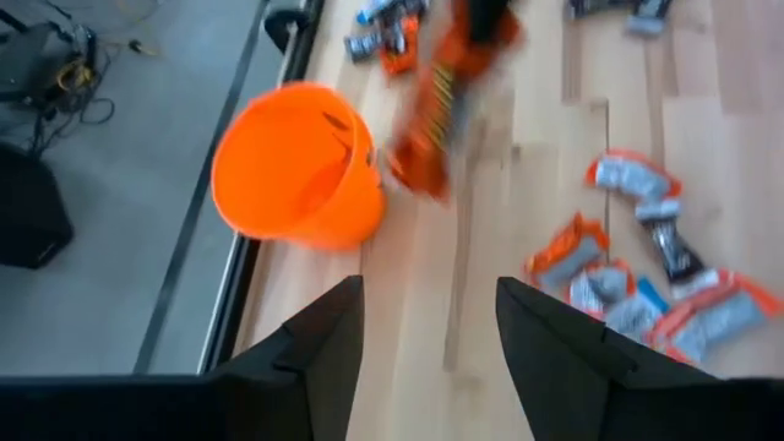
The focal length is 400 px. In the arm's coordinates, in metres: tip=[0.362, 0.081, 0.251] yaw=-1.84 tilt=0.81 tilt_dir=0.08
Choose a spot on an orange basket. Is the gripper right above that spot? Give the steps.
Orange basket: pixel (298, 194)
Going straight down, the gripper lands at: (512, 358)
Error right in the picture ≈ -0.214 m
Error up in the picture ≈ 0.182 m
Picture right, in the arm's axes = (cos(yaw), sin(yaw)) = (cos(-1.84), sin(-1.84)) = (-0.266, -0.964)
Picture up, in the arm's axes = (-sin(yaw), cos(yaw)) = (0.964, -0.266)
Move = error right · picture right + error up · picture up = -0.214 · (-0.266, -0.964) + 0.182 · (0.964, -0.266) = (0.232, 0.158) m
New position = tip + move = (0.362, 0.081) + (0.232, 0.158) = (0.594, 0.239) m
Distance to move = √(0.232² + 0.158²) = 0.281 m
Lined up (within 0.02 m)? 0.281 ≥ 0.02, so no
